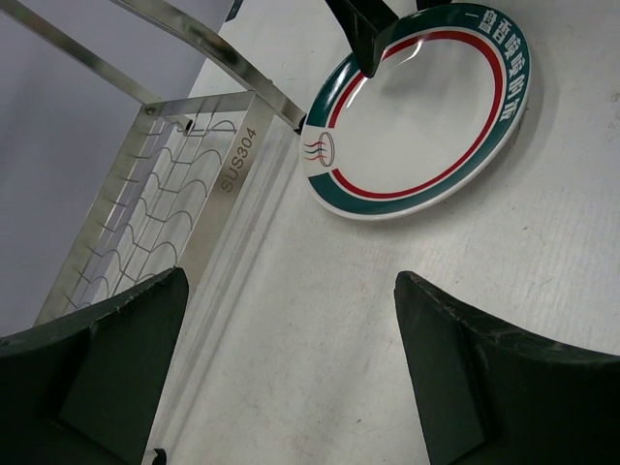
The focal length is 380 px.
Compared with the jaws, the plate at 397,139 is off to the right.
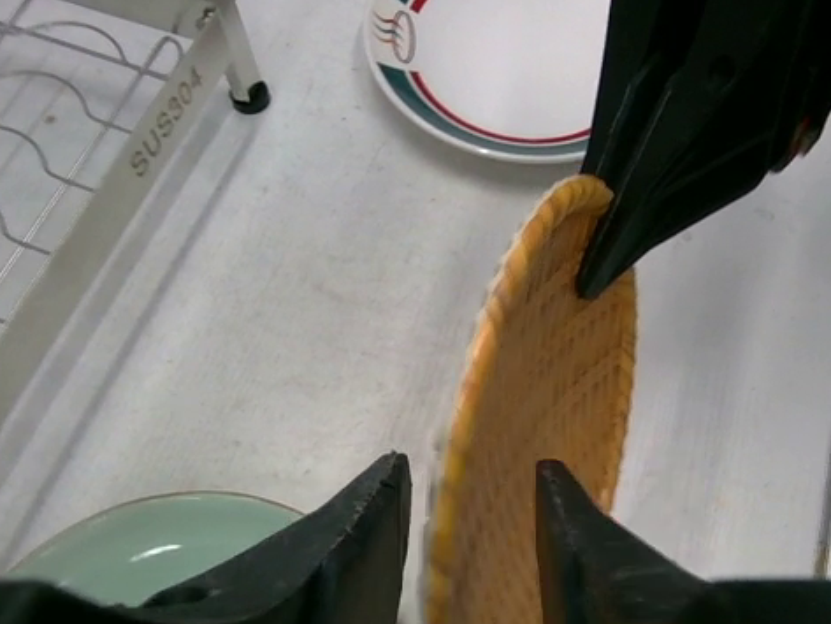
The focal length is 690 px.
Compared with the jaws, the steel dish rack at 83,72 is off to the left.
